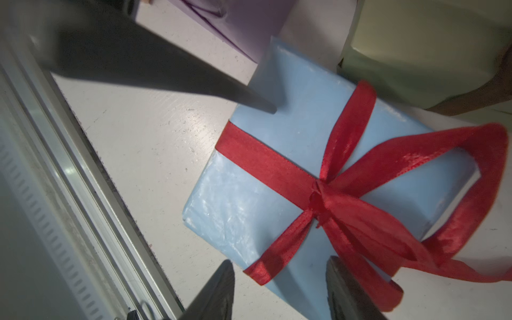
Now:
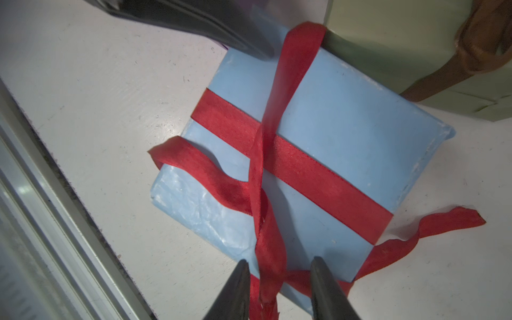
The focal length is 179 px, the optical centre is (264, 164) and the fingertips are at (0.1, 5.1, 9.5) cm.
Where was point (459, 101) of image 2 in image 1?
[500, 118]
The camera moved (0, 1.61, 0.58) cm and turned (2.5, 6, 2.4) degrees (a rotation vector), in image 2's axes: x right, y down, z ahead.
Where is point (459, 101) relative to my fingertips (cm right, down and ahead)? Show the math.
In image 1: (500, 118)
Lens distortion: small
Without the rotation = (500, 118) rotated by (-2.5, -6, -2.4) degrees = (451, 123)
Disparity in y = 123 - 101 = 22 px
Pixels from centre = 123 - 164 = -41 px
Depth = (focal length · move down - pixels from centre · move ahead) / disparity = (179 · 1.61 - (-41) · 0.58) / 22 = (288.19 - (-23.78)) / 22 = 311.97 / 22 = 14.2 cm
Right of the camera ≈ 15.5 cm
Down from the camera ≈ -4.8 cm
Offset = (right, down, depth) - fingertips = (15.5, -4.8, 14.2) - (0.1, 5.1, 9.5) = (15.4, -9.9, 4.7) cm
Would closing now pinch that exact spot? no
